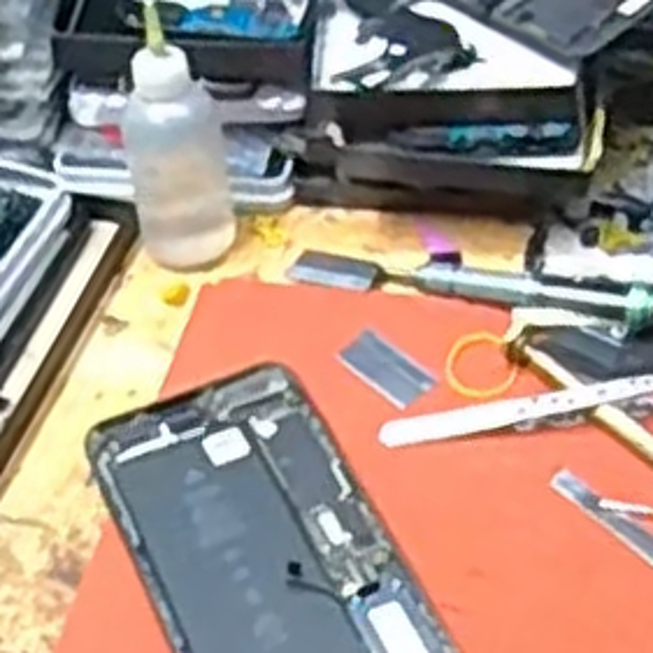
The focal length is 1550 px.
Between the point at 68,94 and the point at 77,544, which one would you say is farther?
the point at 68,94

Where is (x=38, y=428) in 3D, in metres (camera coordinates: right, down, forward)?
(-0.101, 0.036, 0.561)

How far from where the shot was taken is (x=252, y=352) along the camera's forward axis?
1.866 ft

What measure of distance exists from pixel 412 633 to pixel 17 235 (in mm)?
220

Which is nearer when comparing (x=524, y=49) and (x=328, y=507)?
(x=328, y=507)

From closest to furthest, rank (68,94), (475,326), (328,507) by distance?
(328,507)
(475,326)
(68,94)

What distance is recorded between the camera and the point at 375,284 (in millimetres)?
594

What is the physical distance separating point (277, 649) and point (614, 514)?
0.118 meters

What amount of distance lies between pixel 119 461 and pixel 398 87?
17.7cm

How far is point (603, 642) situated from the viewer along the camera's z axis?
1.539ft

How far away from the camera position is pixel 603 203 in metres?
0.614

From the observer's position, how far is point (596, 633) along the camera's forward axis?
18.56 inches

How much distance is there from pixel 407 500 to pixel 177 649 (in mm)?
89

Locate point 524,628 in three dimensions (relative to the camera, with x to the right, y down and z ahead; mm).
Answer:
(61, 93, 475)

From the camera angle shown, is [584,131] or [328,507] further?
[584,131]

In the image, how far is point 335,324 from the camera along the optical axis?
578 mm

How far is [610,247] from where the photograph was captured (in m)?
0.595

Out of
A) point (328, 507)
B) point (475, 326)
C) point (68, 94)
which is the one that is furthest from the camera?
point (68, 94)

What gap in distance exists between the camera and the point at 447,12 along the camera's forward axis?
616 millimetres

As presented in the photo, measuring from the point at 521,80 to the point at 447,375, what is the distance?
0.392 feet

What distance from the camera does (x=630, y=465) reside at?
0.514m

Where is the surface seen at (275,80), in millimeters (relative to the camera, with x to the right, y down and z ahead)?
(-20, -98, 619)

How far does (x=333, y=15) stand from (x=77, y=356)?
0.559 feet
